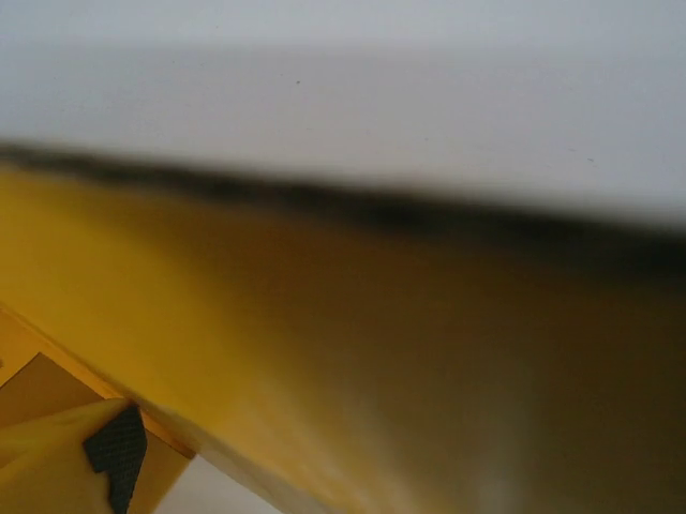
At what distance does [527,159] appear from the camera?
0.193m

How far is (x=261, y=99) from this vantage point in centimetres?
22.7

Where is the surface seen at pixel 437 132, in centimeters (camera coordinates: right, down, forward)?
(4.5, -6.1, 20.4)

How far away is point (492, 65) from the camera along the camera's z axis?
0.684 ft

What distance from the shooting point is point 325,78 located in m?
0.223

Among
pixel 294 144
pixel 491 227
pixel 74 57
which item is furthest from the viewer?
pixel 74 57

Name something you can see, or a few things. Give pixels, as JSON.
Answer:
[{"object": "blurred card", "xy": [376, 353]}]

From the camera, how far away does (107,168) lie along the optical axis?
0.232m

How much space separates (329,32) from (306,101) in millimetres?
44

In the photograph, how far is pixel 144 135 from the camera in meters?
0.233

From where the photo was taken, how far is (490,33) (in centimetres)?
21.4

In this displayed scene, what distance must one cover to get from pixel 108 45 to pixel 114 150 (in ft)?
0.247

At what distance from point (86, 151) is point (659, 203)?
292 mm

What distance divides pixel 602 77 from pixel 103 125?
0.266 meters

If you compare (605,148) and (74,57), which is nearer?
(605,148)

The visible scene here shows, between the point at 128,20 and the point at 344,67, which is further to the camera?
the point at 128,20

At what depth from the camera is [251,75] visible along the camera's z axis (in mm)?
232

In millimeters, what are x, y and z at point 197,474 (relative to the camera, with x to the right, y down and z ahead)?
(-65, 96, 182)
